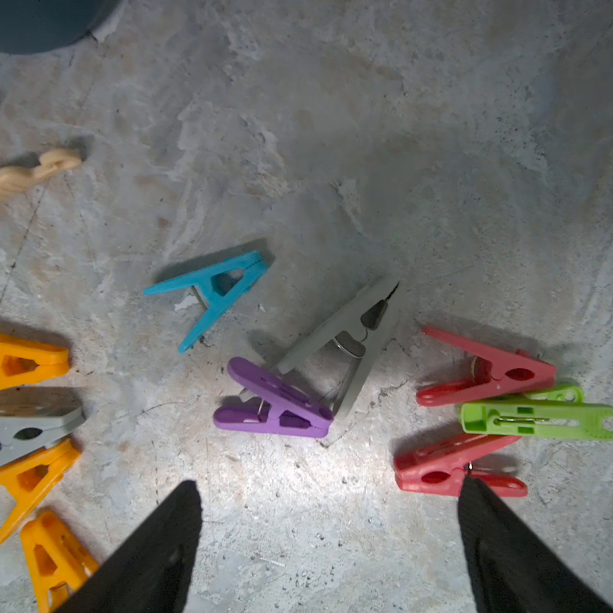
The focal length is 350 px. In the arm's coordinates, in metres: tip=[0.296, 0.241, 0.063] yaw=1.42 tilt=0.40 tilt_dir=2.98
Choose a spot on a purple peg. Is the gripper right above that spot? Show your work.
Purple peg: at (282, 411)
Where the gripper would land: (320, 428)
Gap right in the picture ≈ -0.015 m
Gap up in the picture ≈ 0.008 m
Picture right, in the arm's axes = (cos(yaw), sin(yaw)) = (cos(1.42), sin(1.42)) = (0.150, 0.989)
Picture up, in the arm's axes = (-sin(yaw), cos(yaw)) = (-0.989, 0.150)
Move = gap right * picture right + gap up * picture up = -0.015 * (0.150, 0.989) + 0.008 * (-0.989, 0.150) = (-0.010, -0.014) m
Target = tip + move = (0.296, 0.241) + (-0.010, -0.014) = (0.286, 0.227) m
Distance to move = sqrt((-0.010)^2 + (-0.014)^2) = 0.017 m
Lined up (within 0.02 m)? 0.017 < 0.02, so yes
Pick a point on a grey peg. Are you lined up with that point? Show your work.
Grey peg: at (30, 426)
Where the gripper would land: (320, 428)
Gap right in the picture ≈ -0.117 m
Gap up in the picture ≈ 0.002 m
Picture right, in the arm's axes = (cos(yaw), sin(yaw)) = (cos(1.42), sin(1.42)) = (0.150, 0.989)
Picture up, in the arm's axes = (-sin(yaw), cos(yaw)) = (-0.989, 0.150)
Move = gap right * picture right + gap up * picture up = -0.117 * (0.150, 0.989) + 0.002 * (-0.989, 0.150) = (-0.020, -0.115) m
Target = tip + move = (0.296, 0.241) + (-0.020, -0.115) = (0.276, 0.126) m
Distance to move = sqrt((-0.020)^2 + (-0.115)^2) = 0.117 m
Lined up (within 0.02 m)? 0.117 >= 0.02, so no
